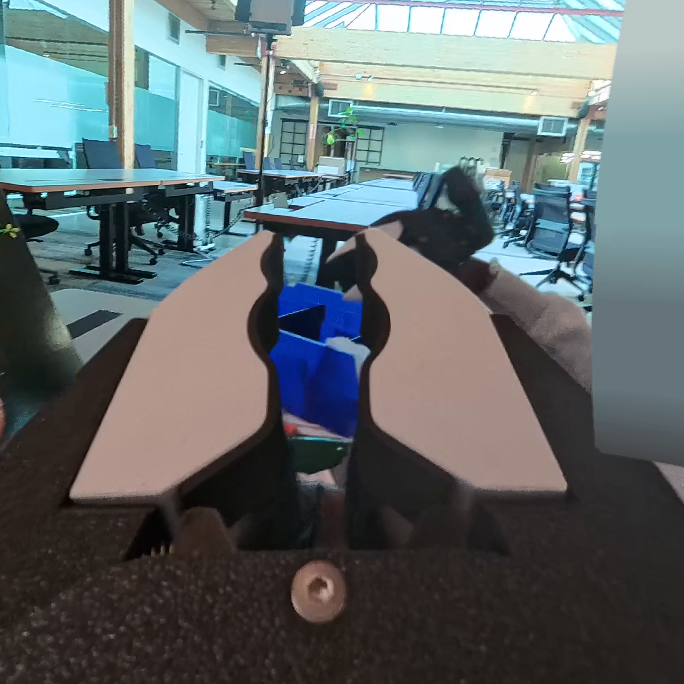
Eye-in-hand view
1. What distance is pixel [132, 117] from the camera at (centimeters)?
Maybe 430.5 cm.
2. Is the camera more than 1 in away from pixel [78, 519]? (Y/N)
Y
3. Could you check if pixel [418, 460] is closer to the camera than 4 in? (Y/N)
Y
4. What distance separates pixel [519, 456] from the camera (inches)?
The depth is 2.8 in.
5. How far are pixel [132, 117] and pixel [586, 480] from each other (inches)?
It comes to 208.2 in.
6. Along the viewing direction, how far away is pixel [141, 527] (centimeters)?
Estimated at 6.3 cm.
